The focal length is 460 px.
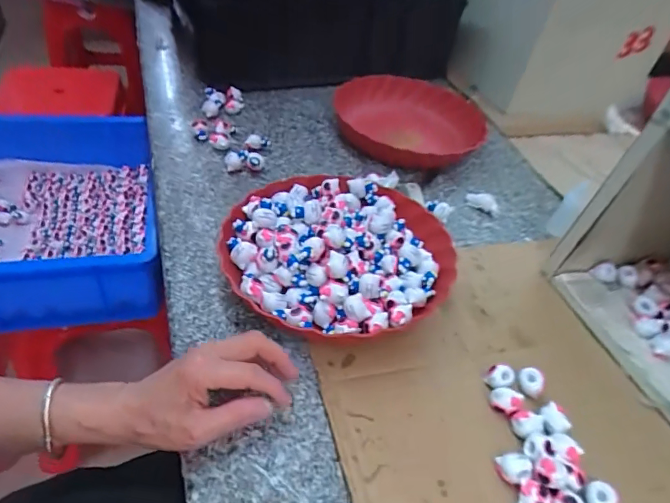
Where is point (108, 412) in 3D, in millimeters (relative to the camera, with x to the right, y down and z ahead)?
(-168, 119, 343)

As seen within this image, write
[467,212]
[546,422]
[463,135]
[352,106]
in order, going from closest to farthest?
[546,422] < [467,212] < [352,106] < [463,135]

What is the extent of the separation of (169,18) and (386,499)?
1158 millimetres

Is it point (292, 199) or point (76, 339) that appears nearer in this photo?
point (292, 199)

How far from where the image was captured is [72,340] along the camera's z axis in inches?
32.97

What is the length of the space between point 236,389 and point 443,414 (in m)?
0.187

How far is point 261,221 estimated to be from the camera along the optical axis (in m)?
0.501

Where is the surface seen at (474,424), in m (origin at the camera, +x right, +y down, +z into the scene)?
(0.124, 0.154, 0.410)

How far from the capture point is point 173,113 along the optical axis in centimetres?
75.5

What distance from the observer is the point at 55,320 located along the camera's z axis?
70.9cm

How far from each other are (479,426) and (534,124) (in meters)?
0.642

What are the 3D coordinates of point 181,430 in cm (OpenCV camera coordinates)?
(-11.0, 12.8, 33.1)

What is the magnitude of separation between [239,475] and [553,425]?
0.264 m

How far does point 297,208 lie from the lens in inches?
19.82

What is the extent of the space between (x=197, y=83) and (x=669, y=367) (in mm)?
808

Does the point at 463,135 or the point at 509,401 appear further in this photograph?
the point at 463,135

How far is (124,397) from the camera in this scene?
0.351m

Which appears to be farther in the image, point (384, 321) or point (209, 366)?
point (384, 321)

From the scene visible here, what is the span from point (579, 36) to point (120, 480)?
0.858 meters

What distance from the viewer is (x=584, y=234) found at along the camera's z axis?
491 millimetres

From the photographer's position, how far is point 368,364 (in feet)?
1.434

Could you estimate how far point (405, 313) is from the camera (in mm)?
444

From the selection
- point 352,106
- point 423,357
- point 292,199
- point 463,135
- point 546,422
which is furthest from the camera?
point 463,135
